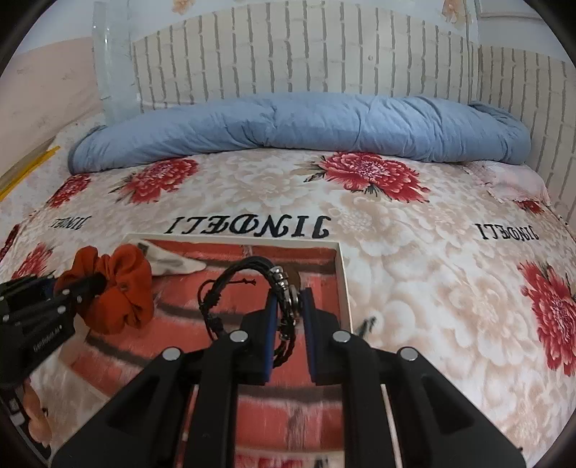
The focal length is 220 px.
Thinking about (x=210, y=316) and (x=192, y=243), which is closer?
(x=210, y=316)

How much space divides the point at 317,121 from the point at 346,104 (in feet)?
0.445

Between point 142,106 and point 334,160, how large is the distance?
3.627ft

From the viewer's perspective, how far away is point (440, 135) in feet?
1.674

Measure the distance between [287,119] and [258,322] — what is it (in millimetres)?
616

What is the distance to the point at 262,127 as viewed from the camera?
58.0 cm

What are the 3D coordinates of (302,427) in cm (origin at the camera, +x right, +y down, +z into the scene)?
(1.2, 16.8, 14.1)

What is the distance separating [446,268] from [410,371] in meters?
0.284

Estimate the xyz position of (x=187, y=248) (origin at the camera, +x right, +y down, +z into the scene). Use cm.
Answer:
(-14.7, 1.7, 29.9)

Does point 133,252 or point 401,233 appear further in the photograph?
point 401,233

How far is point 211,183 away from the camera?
475mm

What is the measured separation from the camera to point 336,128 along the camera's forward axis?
1.842 feet

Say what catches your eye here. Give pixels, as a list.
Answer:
- black cord bracelet (274, 288)

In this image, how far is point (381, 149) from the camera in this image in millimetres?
570

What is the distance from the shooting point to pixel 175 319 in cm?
22.3

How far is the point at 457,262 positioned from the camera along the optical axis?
266 mm

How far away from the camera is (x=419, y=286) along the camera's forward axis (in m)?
0.244

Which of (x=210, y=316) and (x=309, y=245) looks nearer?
(x=210, y=316)
